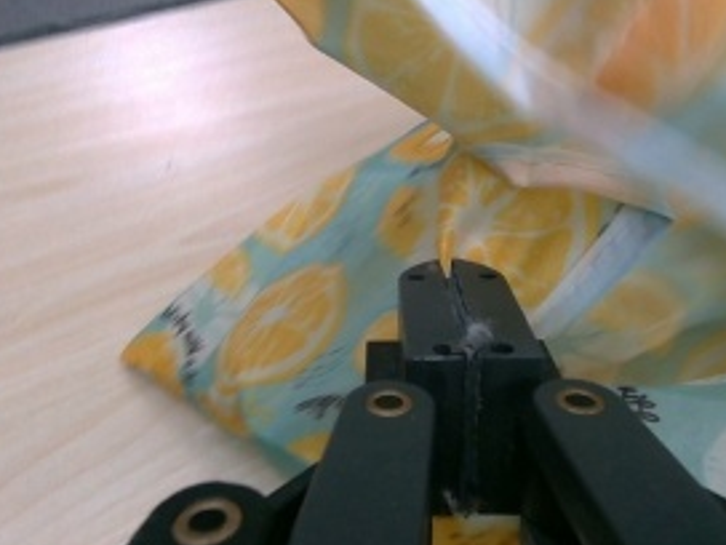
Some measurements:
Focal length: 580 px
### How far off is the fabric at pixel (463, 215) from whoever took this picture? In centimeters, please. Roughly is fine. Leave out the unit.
14

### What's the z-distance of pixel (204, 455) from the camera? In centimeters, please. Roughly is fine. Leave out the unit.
21

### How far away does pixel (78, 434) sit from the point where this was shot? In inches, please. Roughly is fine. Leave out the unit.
8

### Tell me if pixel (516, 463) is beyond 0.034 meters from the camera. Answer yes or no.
yes

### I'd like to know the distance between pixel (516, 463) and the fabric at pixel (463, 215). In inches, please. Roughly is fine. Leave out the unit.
3

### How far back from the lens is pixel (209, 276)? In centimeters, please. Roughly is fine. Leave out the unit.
23

